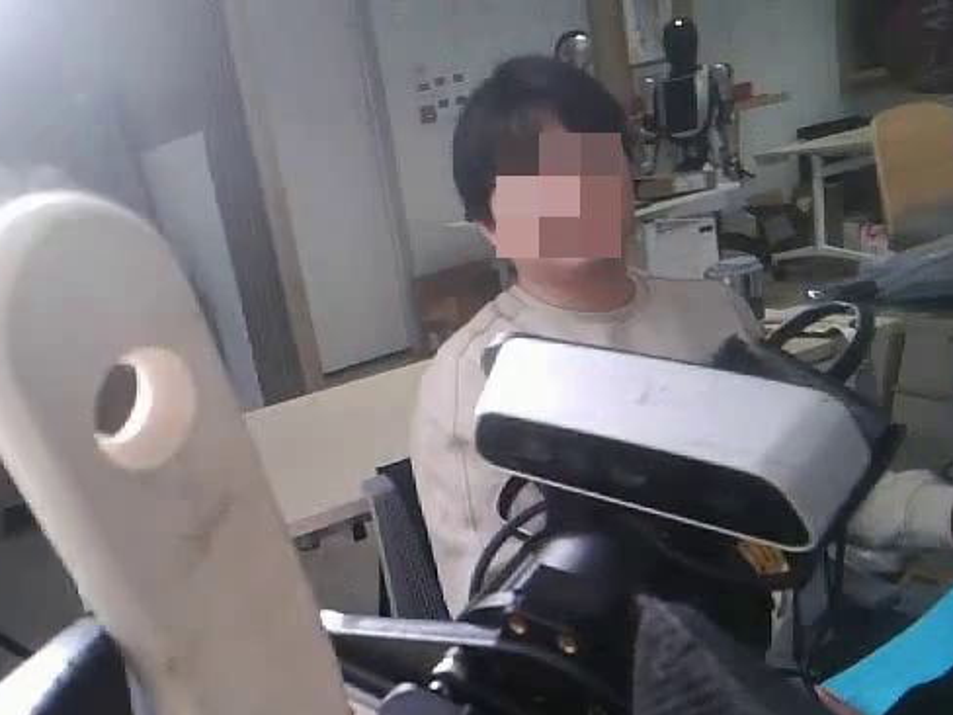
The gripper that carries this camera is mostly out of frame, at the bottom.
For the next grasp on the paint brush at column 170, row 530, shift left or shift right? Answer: Left, I think.
